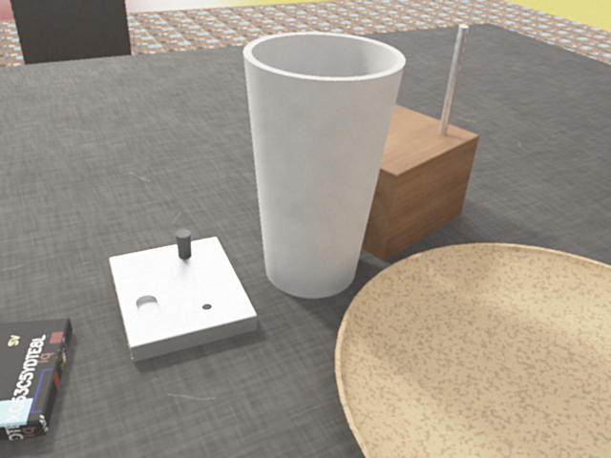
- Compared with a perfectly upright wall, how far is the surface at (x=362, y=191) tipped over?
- 5°
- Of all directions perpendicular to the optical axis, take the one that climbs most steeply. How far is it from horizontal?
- 56°
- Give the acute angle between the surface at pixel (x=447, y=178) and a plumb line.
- 0°
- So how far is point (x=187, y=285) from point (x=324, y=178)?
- 8.6 cm
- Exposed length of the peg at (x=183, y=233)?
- 1.4 cm
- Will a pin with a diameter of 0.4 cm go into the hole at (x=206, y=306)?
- yep
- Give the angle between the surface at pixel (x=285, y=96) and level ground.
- 85°
